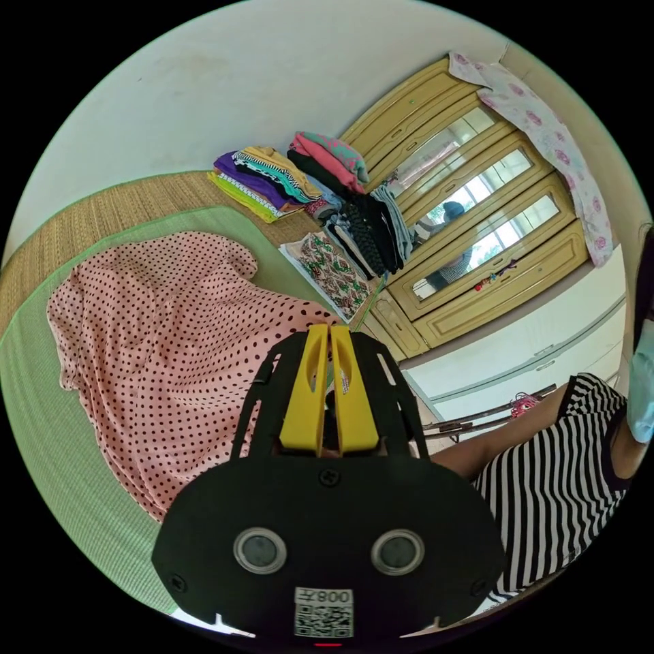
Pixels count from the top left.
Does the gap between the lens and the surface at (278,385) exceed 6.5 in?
no
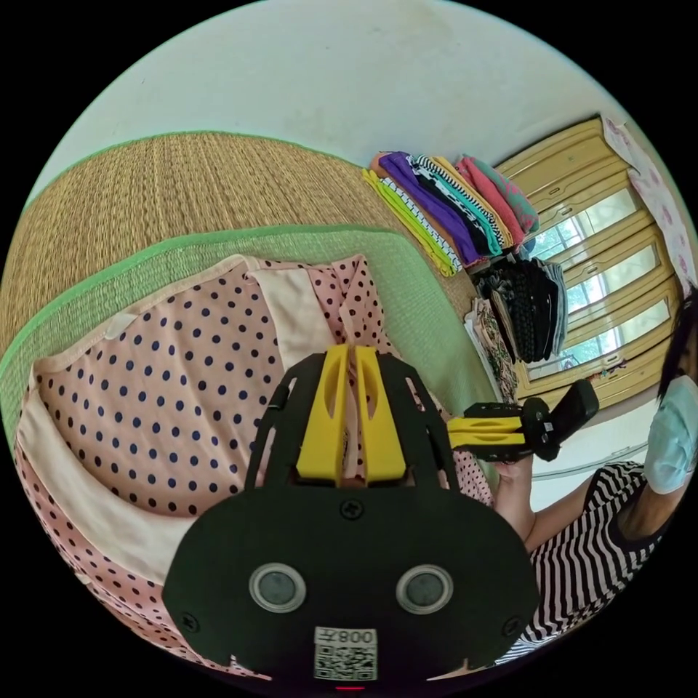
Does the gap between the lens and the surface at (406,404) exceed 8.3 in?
no
